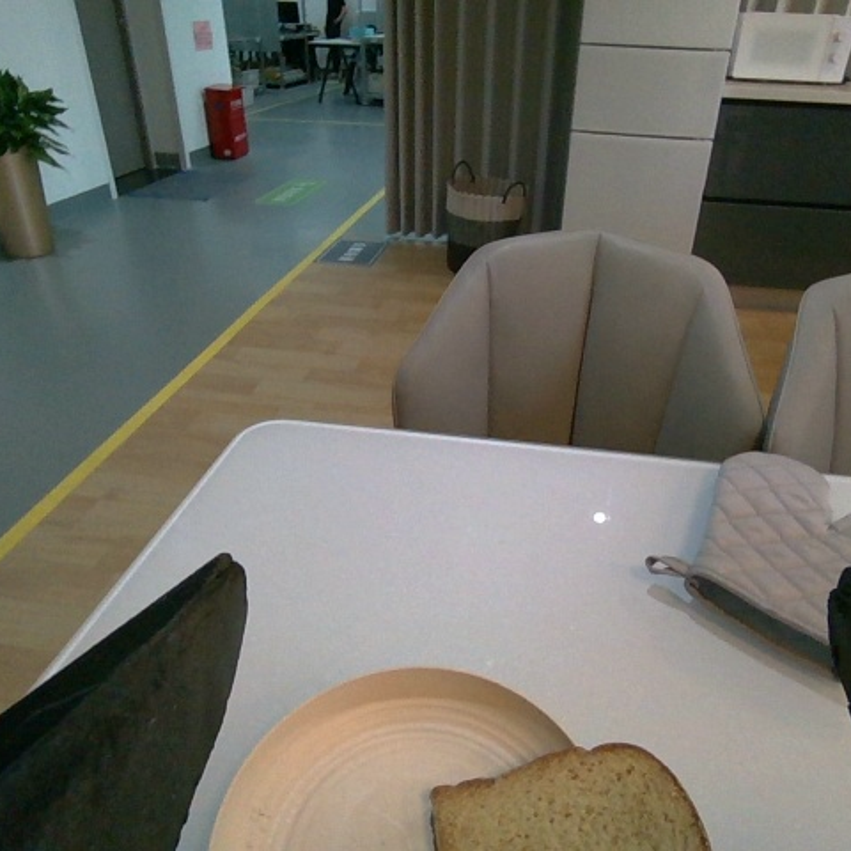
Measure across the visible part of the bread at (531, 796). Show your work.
Real size ≈ 14.7 cm
Edges: (431, 796), (688, 796)
Apparent size = 688 - 431 = 257 px
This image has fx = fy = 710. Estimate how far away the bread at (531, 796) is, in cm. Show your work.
Depth = focal length * real size / apparent size = 710 * 14.7 / 257 = 40.6 cm
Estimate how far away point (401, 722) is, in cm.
47.6
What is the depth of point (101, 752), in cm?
6.8
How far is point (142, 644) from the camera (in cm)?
7.8
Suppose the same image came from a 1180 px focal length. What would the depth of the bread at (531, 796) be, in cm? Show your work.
Depth = focal length * real size / apparent size = 1180 * 14.7 / 257 = 67.5 cm
